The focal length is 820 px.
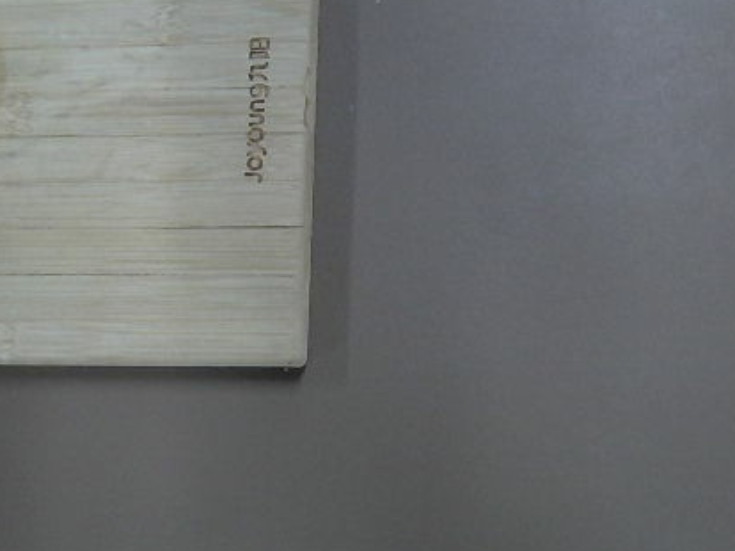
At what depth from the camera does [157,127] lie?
407mm

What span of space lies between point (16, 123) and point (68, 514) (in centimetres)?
19.0

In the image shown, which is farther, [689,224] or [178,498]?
[178,498]

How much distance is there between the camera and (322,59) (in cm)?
41.5

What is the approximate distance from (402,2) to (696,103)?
0.492ft

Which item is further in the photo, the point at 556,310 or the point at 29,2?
the point at 29,2

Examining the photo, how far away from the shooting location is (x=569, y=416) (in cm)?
36.4

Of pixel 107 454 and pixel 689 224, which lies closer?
pixel 689 224

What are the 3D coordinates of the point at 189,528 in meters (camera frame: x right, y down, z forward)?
(-0.084, 0.119, 0.389)

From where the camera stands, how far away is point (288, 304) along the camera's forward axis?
1.252 ft

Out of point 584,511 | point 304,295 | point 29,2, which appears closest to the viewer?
point 584,511

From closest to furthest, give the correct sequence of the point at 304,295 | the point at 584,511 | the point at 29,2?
the point at 584,511 < the point at 304,295 < the point at 29,2

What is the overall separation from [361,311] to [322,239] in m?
0.040

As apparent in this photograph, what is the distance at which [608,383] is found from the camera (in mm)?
364

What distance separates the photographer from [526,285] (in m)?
0.378

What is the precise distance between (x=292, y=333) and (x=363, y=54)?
14.2 cm

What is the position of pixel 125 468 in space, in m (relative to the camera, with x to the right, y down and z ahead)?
(-0.115, 0.092, 0.400)

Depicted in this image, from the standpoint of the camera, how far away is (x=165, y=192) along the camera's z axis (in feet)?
1.317

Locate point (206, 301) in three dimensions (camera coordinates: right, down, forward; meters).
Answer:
(-0.074, 0.012, 0.389)

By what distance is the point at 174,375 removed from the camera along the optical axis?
1.322ft

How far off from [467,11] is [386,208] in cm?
10.4

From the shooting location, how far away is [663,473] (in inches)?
13.88

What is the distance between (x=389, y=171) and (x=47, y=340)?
180 millimetres
